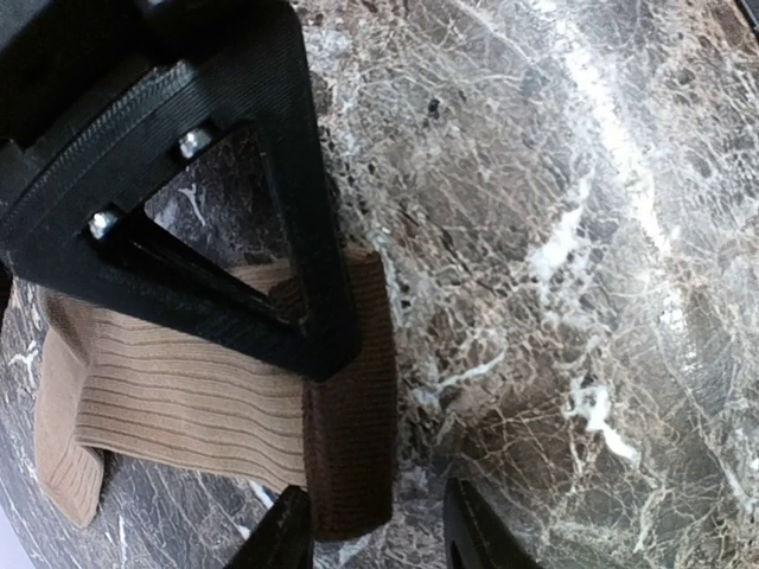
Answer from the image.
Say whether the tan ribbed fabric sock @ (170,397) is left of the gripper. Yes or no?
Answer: Yes.
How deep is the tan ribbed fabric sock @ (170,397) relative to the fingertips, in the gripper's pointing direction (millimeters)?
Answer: About 43 millimeters along the axis.
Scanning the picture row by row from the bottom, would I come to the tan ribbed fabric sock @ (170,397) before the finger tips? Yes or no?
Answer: No.
